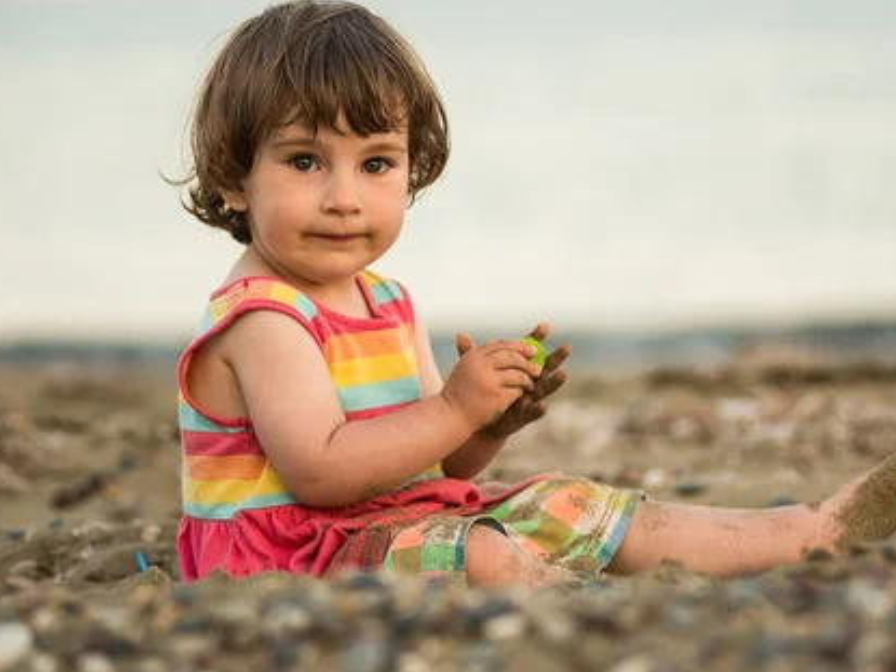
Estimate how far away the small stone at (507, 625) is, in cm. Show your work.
Edges: (483, 633), (527, 622)
Actual size ≈ 8.5 cm
Apparent size = √((527 − 483)² + (633 − 622)²) = 45 px
Focal length ≈ 1520 px
Distance from the camera = focal length × actual size / apparent size = 1520 × 8.5 / 45 = 287.1 cm
